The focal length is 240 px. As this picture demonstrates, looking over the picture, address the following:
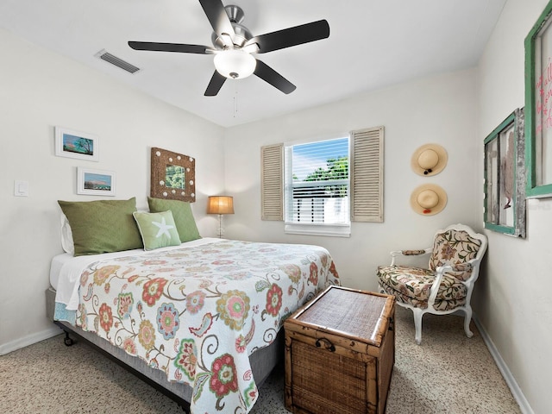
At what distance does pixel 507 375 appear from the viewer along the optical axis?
1.58 meters

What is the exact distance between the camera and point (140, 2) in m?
1.70

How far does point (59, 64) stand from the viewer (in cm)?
228

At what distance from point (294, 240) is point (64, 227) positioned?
2648 mm

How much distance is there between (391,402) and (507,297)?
1.10 m

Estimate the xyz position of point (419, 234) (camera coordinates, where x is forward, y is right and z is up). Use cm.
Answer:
(277, 165, -31)

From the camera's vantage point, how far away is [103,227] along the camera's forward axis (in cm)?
219

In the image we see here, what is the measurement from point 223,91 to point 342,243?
97.2 inches

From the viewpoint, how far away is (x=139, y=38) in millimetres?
2066

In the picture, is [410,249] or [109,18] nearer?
[109,18]

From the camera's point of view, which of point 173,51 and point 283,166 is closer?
point 173,51

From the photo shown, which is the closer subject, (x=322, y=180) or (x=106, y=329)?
(x=106, y=329)

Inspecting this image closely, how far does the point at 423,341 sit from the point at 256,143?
10.9 ft

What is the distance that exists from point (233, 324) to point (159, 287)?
48 centimetres

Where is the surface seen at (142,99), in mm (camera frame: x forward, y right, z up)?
(2992, -1647, 1327)

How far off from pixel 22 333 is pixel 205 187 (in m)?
2.53

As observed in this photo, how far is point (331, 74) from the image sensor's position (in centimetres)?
262

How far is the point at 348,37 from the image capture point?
2.05 metres

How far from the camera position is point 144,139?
9.91ft

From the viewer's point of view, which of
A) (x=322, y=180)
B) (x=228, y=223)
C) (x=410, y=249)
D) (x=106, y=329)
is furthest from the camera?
(x=228, y=223)

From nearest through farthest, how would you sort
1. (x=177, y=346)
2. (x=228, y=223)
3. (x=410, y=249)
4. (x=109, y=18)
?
(x=177, y=346), (x=109, y=18), (x=410, y=249), (x=228, y=223)

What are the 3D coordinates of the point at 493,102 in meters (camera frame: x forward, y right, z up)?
(2.01, 1.81, 0.87)

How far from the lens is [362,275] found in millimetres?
3098
